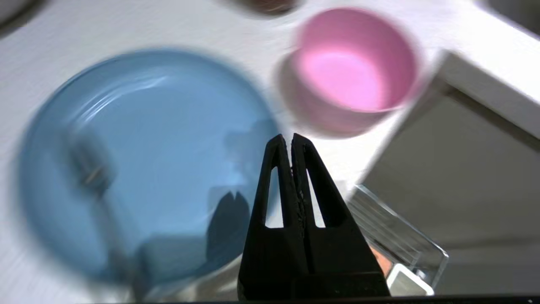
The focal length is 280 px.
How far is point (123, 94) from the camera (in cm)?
25.1
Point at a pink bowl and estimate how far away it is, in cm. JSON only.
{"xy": [355, 62], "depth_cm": 28.8}
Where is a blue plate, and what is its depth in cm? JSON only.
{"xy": [175, 114], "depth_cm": 25.1}
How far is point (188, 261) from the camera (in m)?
0.21
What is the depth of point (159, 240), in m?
0.21
